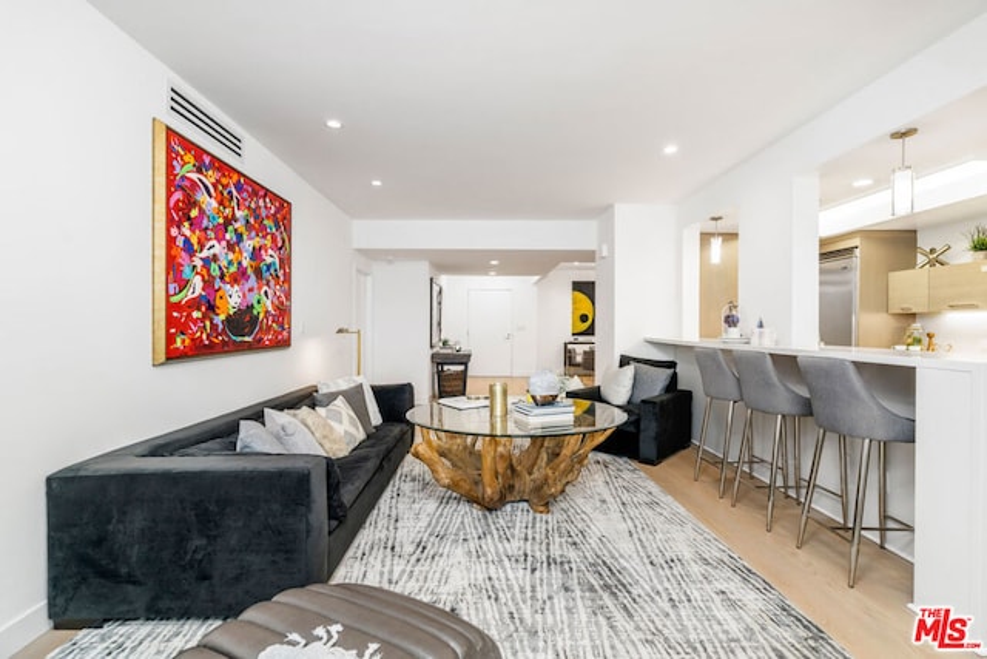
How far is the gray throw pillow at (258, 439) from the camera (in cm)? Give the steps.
Edge pixels: (235, 448), (287, 451)
Actual span ≈ 23.5 cm
Span in pixels = sqrt((287 - 235)^2 + (451 - 448)^2) = 52 px
Focal length ≈ 480 px
Distance = focal length * actual span / span in pixels = 480 * 23.5 / 52 = 216.9 cm
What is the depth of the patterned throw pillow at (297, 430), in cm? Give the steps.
Edge pixels: (266, 408), (313, 455)
Actual span ≈ 34.0 cm
Span in pixels = sqrt((313 - 266)^2 + (455 - 408)^2) = 66 px
Distance = focal length * actual span / span in pixels = 480 * 34.0 / 66 = 247.3 cm
